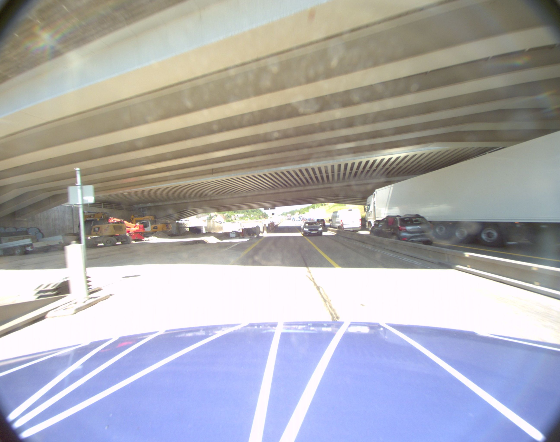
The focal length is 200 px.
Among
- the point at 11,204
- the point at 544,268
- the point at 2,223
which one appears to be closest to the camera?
the point at 544,268

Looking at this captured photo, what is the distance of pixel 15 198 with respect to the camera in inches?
660

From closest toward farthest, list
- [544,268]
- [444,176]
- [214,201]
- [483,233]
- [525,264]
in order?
[544,268] → [525,264] → [483,233] → [444,176] → [214,201]

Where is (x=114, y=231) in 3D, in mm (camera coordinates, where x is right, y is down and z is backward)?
(-18408, 937, -21724)

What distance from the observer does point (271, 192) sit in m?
35.2

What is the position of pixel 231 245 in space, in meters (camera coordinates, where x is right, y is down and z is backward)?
(-3.64, 1.61, -14.42)

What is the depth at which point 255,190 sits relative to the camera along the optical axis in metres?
31.8

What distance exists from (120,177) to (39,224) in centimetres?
1916

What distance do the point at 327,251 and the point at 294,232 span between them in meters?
15.5

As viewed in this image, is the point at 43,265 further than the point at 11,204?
No

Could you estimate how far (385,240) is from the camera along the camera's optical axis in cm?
931

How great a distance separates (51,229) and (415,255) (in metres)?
38.7

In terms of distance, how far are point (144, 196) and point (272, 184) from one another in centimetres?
2134

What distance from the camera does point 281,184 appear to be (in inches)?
1107

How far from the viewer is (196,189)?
93.1 ft

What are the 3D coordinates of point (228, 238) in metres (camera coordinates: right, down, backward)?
(-8.23, 2.36, -30.52)

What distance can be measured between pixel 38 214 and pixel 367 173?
39.7m

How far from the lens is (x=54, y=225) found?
1006 inches

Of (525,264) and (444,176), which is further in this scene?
(444,176)

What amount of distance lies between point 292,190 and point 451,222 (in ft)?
83.7

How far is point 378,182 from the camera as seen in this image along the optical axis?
31.3 metres

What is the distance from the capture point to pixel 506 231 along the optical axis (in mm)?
7792

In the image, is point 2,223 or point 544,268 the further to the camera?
point 2,223
